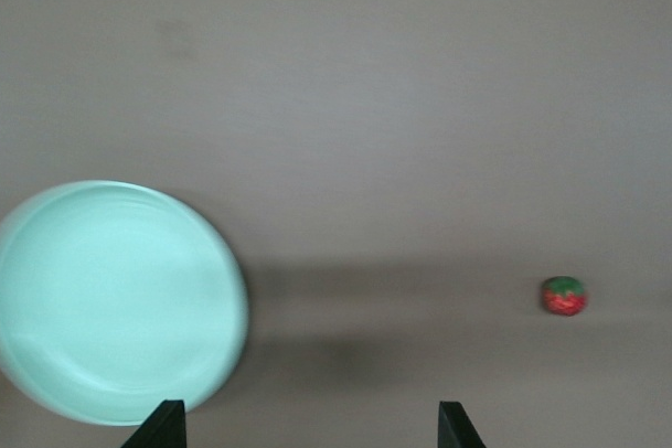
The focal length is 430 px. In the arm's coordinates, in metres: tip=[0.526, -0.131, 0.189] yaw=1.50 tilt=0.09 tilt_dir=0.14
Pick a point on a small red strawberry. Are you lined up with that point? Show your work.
Small red strawberry: pixel (563, 292)
Spot straight below the gripper: (323, 282)
Gap right in the image ≈ 0.196 m
Gap up in the image ≈ -0.010 m
Image right, in the arm's axes = (cos(yaw), sin(yaw)) = (cos(1.50), sin(1.50)) = (0.071, 0.997)
Image up, in the arm's axes = (-sin(yaw), cos(yaw)) = (-0.997, 0.071)
Move = gap right × image right + gap up × image up = 0.196 × (0.071, 0.997) + (-0.010) × (-0.997, 0.071) = (0.024, 0.195) m
Target = tip + move = (0.526, -0.131) + (0.024, 0.195) = (0.550, 0.064) m
Length of the move = √(0.024² + 0.195²) = 0.196 m
Lined up (within 0.02 m)? 0.196 ≥ 0.02, so no
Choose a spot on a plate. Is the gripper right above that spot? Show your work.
Plate: pixel (117, 307)
Spot straight below the gripper: (323, 282)
Gap right in the image ≈ -0.173 m
Gap up in the image ≈ -0.016 m
Image right, in the arm's axes = (cos(yaw), sin(yaw)) = (cos(1.50), sin(1.50)) = (0.071, 0.997)
Image up, in the arm's axes = (-sin(yaw), cos(yaw)) = (-0.997, 0.071)
Move = gap right × image right + gap up × image up = -0.173 × (0.071, 0.997) + (-0.016) × (-0.997, 0.071) = (0.004, -0.174) m
Target = tip + move = (0.526, -0.131) + (0.004, -0.174) = (0.530, -0.305) m
Length of the move = √(0.004² + (-0.174)²) = 0.174 m
Lined up (within 0.02 m)? 0.174 ≥ 0.02, so no
